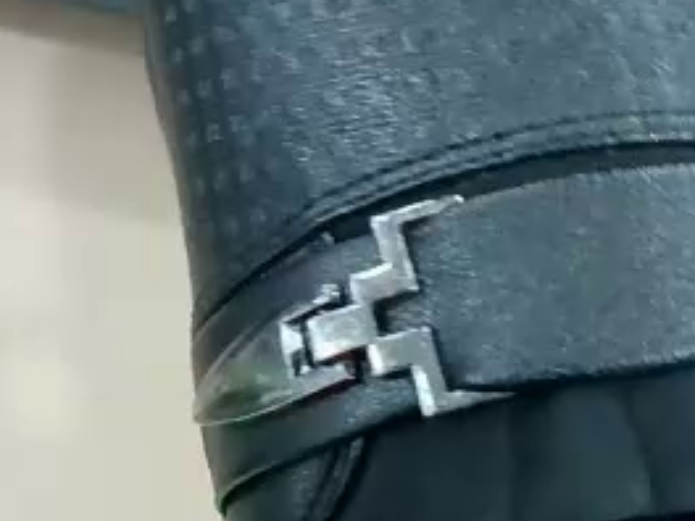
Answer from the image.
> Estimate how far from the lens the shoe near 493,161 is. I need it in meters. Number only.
0.095
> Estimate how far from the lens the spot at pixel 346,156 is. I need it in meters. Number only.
0.100
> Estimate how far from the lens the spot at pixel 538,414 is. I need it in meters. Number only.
0.092
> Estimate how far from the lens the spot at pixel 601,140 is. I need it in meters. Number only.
0.095
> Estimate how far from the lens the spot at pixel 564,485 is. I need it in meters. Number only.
0.091
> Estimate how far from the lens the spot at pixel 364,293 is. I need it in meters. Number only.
0.095
